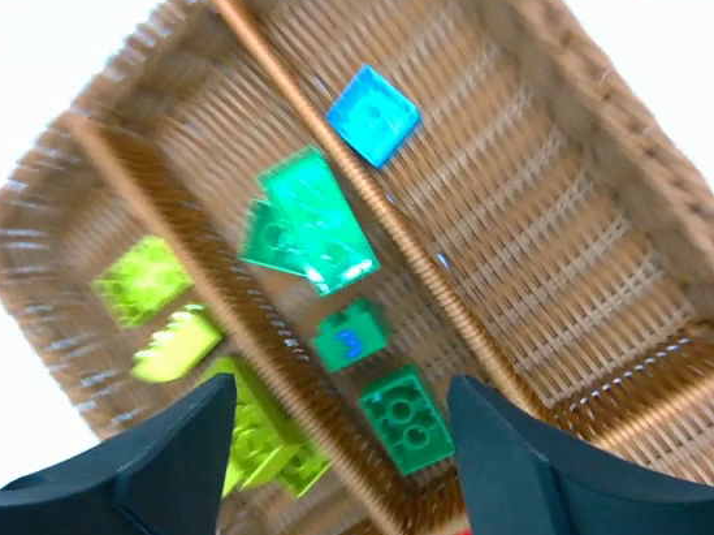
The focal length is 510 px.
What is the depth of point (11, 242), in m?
0.28
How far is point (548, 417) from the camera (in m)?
0.25
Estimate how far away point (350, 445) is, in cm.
25.6
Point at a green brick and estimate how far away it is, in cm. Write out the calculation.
Pixel: (399, 408)
Edge pixels: (385, 378), (428, 465)
Size in pixels = √((428 − 385)² + (465 − 378)²) = 97 px
Physical size ≈ 5.0 cm
Distance = focal length × physical size ÷ size in pixels = 510 × 5.0 ÷ 97 = 26.3 cm
